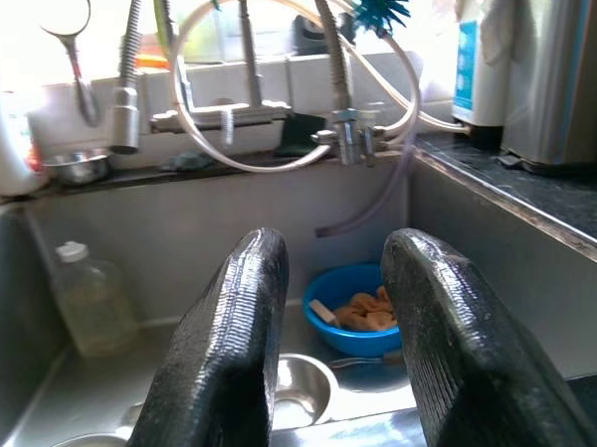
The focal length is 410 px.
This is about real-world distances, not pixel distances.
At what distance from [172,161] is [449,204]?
0.360 meters

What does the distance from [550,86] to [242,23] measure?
355 mm

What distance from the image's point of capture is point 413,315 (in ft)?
0.261

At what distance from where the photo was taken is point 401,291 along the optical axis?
0.291 feet

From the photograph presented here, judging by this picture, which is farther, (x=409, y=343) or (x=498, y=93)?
(x=498, y=93)

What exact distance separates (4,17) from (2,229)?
29.0cm

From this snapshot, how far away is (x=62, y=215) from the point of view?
0.528 metres

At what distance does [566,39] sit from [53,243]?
0.633 meters

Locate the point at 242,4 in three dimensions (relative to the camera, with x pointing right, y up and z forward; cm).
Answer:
(-6.9, 27.2, 48.2)

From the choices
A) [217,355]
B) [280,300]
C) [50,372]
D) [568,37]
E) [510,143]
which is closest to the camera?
[217,355]

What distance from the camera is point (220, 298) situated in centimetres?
6.6

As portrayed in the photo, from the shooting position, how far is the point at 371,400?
17.82 inches

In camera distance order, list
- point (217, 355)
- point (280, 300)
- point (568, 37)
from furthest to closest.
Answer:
point (568, 37) → point (280, 300) → point (217, 355)

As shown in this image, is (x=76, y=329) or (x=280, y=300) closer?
(x=280, y=300)

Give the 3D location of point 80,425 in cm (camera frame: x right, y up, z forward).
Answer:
(-24.8, -23.0, 45.6)

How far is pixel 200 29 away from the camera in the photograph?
52.4cm

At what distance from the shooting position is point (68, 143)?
0.564 metres

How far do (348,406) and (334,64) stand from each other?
0.369 m

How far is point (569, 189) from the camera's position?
13.56 inches

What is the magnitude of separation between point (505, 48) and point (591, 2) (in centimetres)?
10.0

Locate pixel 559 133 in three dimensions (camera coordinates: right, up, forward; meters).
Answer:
(0.250, 0.086, 0.367)

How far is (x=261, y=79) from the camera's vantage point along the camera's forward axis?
0.523 metres

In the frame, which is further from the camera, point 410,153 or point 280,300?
point 410,153
